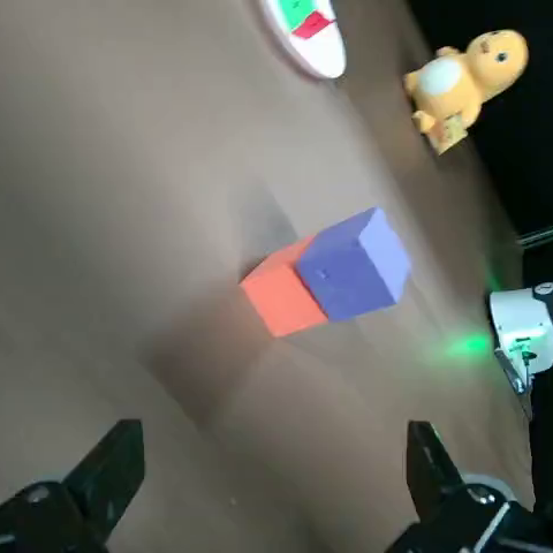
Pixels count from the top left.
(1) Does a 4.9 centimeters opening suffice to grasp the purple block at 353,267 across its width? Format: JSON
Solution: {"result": false}
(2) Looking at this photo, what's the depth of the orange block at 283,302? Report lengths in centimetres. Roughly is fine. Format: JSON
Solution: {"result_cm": 38}
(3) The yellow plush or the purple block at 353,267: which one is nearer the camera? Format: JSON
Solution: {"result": "purple block"}
